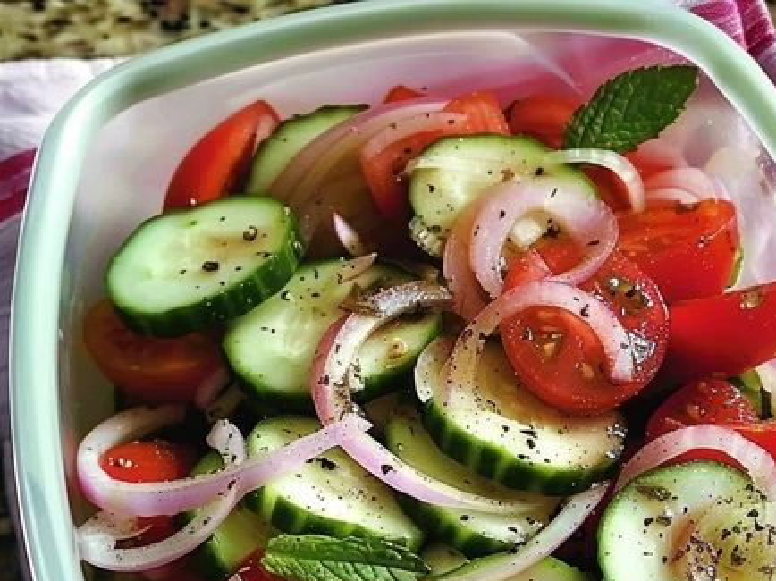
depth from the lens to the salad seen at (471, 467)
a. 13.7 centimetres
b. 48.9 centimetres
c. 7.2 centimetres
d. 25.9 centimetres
b
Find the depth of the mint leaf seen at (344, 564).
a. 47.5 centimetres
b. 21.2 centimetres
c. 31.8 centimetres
a
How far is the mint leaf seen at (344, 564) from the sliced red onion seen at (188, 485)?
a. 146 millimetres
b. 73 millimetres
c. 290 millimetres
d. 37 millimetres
d
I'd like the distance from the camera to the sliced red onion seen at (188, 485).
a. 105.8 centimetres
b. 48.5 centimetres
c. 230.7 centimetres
b
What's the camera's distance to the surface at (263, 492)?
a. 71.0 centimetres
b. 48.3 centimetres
b
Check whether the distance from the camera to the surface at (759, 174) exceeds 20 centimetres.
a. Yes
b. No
a
